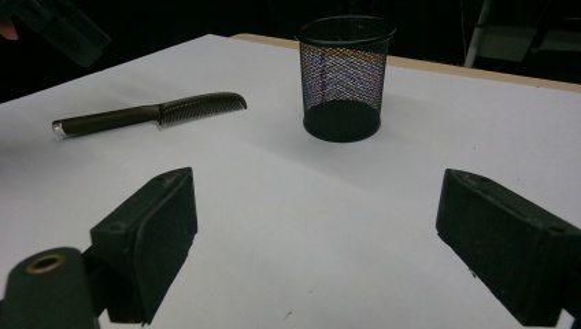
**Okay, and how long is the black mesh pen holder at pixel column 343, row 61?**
12.4 centimeters.

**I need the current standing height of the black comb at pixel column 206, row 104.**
1.8 centimeters.

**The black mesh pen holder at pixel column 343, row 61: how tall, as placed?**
9.8 centimeters.

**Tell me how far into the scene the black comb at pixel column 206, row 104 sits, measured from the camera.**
36.9 centimeters.

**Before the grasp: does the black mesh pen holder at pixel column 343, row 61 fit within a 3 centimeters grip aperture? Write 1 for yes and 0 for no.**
0

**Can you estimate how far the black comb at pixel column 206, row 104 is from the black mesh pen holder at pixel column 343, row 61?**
19.2 centimeters.

